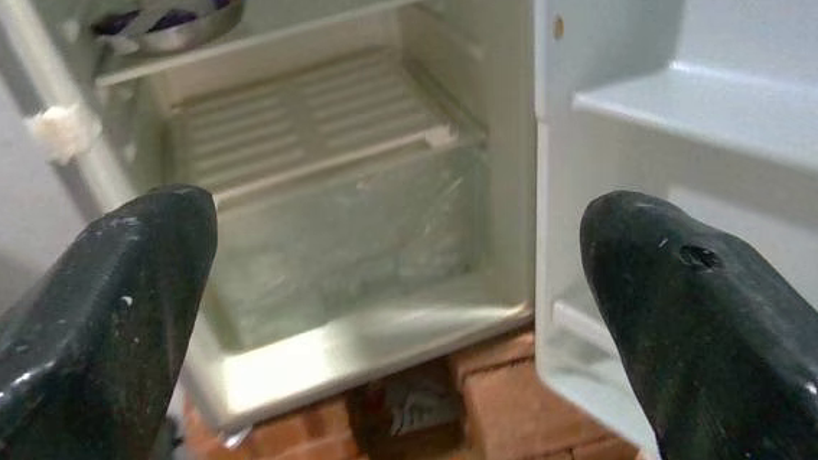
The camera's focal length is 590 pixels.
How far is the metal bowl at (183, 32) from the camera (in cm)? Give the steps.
True size ≈ 10.4 cm
Endpoints: (145, 52), (244, 2)
Apparent size = √((244 − 145)² + (52 − 2)²) = 111 px
Depth = focal length × true size / apparent size = 590 × 10.4 / 111 = 55.3 cm
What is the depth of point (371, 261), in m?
0.738
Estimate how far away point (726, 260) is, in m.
0.071
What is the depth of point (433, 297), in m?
0.767
